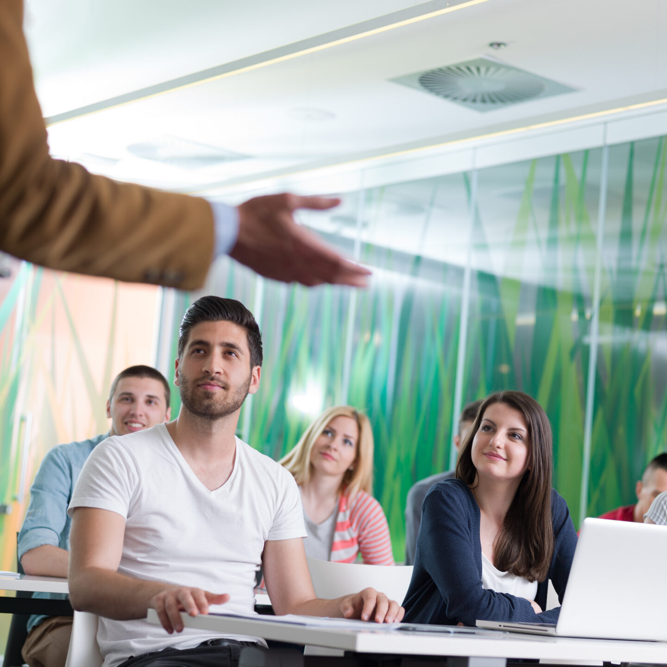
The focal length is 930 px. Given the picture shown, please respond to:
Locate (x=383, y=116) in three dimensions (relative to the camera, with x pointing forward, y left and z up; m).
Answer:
(6.09, -0.33, 1.42)

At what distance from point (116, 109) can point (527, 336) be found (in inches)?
119

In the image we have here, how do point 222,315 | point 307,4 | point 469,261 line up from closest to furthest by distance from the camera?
point 222,315 → point 307,4 → point 469,261

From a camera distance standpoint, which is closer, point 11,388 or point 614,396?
point 614,396

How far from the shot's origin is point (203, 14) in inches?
189

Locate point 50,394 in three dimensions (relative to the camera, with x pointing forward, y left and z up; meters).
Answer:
(7.63, 2.32, -0.50)

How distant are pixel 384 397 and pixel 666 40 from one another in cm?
315

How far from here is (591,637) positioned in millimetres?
2002

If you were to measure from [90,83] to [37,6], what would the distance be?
107 cm

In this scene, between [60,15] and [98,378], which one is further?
[98,378]

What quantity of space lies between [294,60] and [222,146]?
6.00 ft

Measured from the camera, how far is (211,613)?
1.62m

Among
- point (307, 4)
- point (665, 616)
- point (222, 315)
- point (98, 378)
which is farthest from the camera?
point (98, 378)

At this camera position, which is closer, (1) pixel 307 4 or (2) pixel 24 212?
(2) pixel 24 212

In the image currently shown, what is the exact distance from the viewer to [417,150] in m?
6.61

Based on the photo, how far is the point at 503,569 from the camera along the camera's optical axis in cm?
261

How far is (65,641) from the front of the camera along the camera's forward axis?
283cm

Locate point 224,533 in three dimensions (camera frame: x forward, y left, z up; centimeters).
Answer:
(227, 27, -49)

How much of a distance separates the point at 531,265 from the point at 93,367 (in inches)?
155

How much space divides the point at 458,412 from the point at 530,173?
166cm

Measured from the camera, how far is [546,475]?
278 centimetres

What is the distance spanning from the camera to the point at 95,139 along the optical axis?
6.62 meters

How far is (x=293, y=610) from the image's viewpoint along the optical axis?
2.29 m
